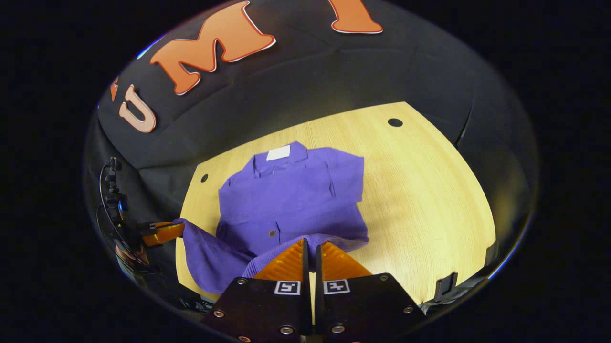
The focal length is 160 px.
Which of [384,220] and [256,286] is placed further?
[384,220]

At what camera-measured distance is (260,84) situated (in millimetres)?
367

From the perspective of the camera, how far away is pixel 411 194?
29.4 cm

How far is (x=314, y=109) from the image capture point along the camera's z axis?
512 mm

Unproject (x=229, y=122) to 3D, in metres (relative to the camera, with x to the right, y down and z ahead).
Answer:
(-0.284, -0.226, 0.485)

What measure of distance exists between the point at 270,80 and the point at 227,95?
0.471ft

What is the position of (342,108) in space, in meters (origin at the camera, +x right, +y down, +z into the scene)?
(0.136, -0.291, 0.519)

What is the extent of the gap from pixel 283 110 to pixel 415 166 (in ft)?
1.526

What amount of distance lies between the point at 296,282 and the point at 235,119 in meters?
0.571

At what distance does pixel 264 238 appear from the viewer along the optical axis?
32.2cm

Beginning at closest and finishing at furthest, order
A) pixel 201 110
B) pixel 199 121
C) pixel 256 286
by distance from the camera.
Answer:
pixel 256 286 < pixel 201 110 < pixel 199 121

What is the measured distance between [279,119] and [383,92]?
0.415m

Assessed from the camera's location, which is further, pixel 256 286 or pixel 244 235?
pixel 244 235

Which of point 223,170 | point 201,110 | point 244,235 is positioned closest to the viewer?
point 244,235

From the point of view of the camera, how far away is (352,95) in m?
0.457

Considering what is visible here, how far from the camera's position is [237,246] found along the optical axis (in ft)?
1.088

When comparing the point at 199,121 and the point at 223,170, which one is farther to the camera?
the point at 223,170

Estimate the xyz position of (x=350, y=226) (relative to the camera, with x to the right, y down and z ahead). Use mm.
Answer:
(90, 120, 294)

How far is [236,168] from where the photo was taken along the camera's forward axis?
554 mm

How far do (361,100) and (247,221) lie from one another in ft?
1.940

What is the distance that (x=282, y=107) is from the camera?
0.478m

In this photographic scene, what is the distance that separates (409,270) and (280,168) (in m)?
0.456

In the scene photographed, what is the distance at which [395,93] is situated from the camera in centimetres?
43.8
